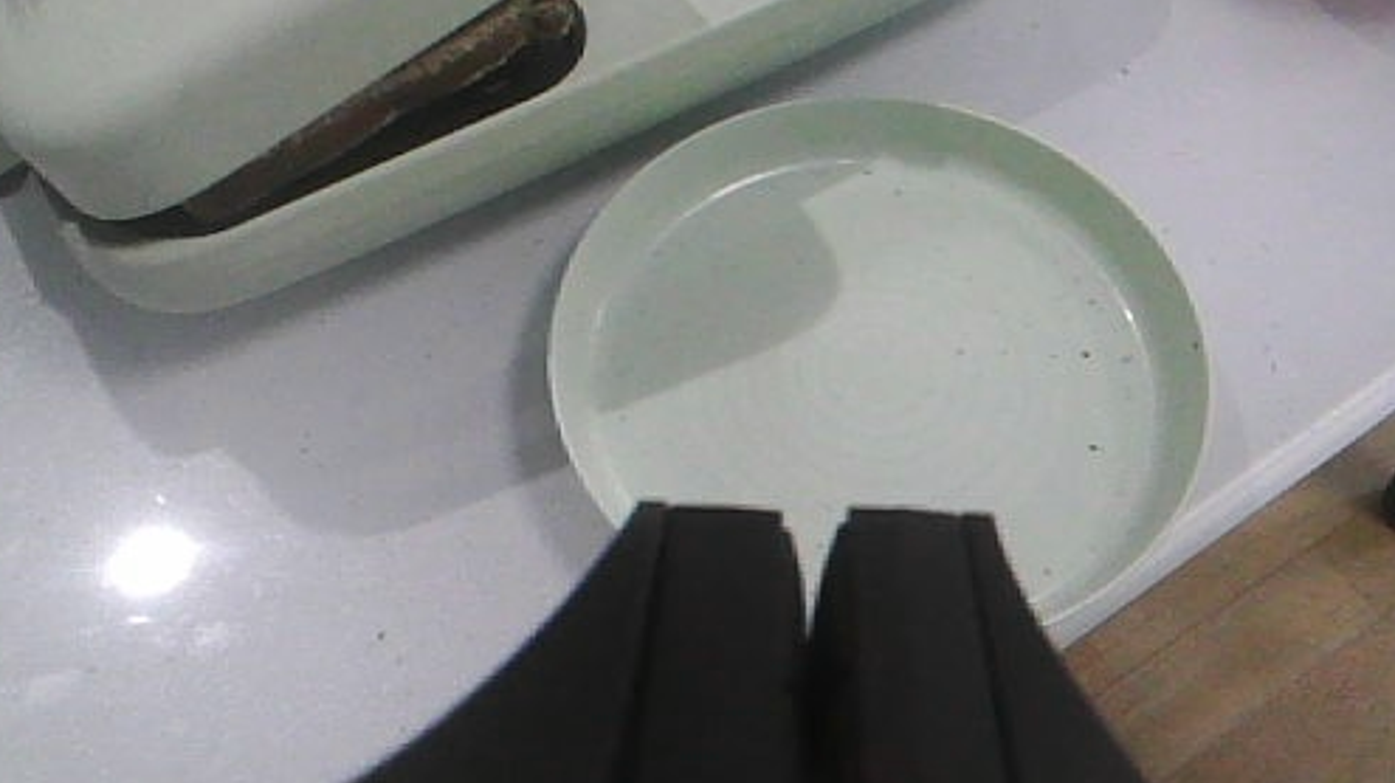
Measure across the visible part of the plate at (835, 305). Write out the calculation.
Real size ≈ 18.4 cm
Edges: (563, 289), (1208, 398)
Apparent size = √((1208 − 563)² + (398 − 289)²) = 654 px
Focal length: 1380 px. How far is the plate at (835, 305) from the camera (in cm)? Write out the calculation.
Distance = focal length × real size / apparent size = 1380 × 18.4 / 654 = 38.8 cm
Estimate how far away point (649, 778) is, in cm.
8.0
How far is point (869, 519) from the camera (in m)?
0.11
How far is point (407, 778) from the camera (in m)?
0.07
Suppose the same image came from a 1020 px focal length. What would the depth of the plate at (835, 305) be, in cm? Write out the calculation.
Distance = focal length × real size / apparent size = 1020 × 18.4 / 654 = 28.7 cm
